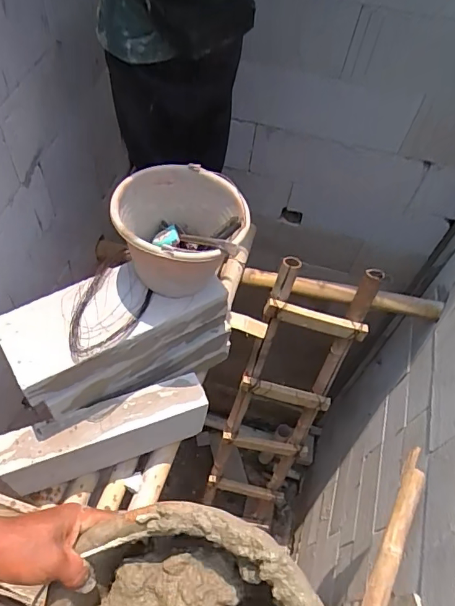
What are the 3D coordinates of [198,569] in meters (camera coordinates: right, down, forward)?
(-0.027, 0.246, 0.413)

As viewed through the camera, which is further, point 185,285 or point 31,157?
point 31,157

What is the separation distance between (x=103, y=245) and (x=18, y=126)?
755mm

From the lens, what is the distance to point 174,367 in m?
1.333

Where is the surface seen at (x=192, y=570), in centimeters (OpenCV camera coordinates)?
(-3.2, 24.5, 41.0)

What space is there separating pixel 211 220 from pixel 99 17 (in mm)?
534

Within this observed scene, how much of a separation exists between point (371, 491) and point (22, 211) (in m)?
1.737

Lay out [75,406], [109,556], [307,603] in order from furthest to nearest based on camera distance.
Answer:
[75,406] > [109,556] > [307,603]

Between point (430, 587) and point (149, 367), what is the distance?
98.9 centimetres

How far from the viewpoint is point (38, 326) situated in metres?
1.067

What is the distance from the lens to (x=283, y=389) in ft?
6.942

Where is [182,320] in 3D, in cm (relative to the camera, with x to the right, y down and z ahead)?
(-11.5, 4.5, 116.8)

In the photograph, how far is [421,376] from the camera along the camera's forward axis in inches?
75.09

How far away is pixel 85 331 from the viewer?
1.033 metres

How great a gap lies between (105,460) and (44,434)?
0.209 m

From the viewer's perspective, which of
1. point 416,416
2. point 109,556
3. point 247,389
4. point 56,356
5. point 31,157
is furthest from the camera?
point 247,389

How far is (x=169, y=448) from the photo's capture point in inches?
52.14

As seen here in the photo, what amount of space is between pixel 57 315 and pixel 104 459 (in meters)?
0.433

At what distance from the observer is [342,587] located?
1.975m

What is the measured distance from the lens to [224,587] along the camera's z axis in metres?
0.414

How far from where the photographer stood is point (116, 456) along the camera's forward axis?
4.068 feet

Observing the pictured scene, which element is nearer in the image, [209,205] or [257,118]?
[209,205]
